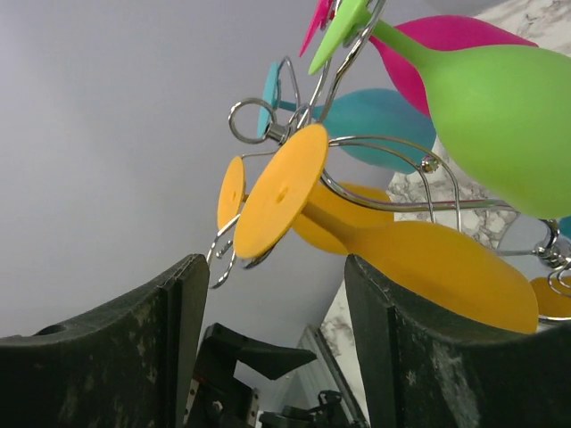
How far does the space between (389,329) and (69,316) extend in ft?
2.616

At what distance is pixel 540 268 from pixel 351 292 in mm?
332

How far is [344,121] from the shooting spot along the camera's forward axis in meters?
0.341

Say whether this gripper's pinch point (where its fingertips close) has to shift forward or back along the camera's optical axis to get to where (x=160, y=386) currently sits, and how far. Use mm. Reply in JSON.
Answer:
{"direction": "back", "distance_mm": 55}

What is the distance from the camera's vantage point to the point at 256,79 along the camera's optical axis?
2.180 ft

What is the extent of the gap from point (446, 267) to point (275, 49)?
0.594 m

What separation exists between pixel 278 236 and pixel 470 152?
0.407ft

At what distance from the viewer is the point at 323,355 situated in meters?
0.742

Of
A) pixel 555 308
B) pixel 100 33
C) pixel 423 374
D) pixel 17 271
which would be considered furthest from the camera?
pixel 17 271

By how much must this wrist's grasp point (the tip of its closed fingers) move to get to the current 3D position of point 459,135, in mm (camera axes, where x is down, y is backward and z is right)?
(-64, -44, 101)

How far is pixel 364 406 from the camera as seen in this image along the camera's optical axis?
571 millimetres

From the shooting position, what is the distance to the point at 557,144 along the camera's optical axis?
0.171 m

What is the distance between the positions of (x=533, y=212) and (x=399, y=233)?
8.8cm

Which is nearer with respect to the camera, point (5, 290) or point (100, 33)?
point (100, 33)

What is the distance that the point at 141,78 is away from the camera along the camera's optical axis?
62.1 cm

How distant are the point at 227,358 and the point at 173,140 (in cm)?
43.0

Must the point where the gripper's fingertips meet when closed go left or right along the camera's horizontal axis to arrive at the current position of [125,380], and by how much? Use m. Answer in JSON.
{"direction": "left", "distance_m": 0.030}

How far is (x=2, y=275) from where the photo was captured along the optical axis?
65.5 cm

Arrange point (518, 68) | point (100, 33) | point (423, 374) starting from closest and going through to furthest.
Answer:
1. point (423, 374)
2. point (518, 68)
3. point (100, 33)

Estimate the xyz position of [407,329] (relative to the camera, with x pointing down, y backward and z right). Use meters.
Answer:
(0.023, -0.072, 0.025)

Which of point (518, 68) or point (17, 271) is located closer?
point (518, 68)

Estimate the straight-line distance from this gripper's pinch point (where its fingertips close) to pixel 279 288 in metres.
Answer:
0.657

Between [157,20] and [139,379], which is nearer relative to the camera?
[139,379]

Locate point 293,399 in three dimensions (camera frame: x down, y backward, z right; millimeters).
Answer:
(417, -793, 13)

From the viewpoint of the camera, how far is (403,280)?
0.180 meters

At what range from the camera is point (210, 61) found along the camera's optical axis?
63.9 centimetres

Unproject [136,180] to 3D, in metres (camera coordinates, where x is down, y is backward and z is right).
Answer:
(-0.069, -0.664, -0.290)
